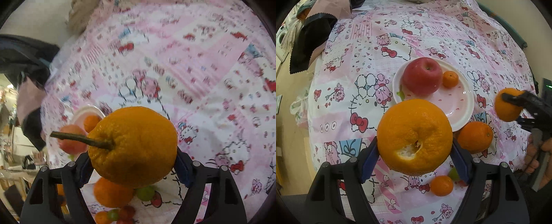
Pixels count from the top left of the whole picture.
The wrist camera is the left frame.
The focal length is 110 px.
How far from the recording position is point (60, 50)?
2.940 feet

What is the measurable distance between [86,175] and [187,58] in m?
0.23

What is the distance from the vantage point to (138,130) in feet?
0.23

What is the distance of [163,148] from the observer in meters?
0.07

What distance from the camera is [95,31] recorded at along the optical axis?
40.5cm

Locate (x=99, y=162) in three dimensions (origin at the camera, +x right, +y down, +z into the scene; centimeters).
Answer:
(-2.5, 3.5, 7.0)

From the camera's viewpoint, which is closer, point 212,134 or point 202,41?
point 212,134

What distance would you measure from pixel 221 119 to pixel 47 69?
949 mm

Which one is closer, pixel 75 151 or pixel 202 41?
pixel 202 41

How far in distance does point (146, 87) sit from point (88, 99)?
17.6 centimetres

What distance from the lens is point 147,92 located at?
0.20 metres

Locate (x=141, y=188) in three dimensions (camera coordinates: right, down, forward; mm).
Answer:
(14, 127, 150)

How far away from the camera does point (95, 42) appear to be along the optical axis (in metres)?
0.36

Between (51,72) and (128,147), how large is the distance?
3.068 feet

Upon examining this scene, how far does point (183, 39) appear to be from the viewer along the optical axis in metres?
0.17

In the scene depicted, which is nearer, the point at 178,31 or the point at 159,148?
the point at 159,148

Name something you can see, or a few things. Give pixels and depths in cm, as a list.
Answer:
- long brown-green stem (81, 138): 6.1 cm

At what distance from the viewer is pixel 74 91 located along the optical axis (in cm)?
35.0
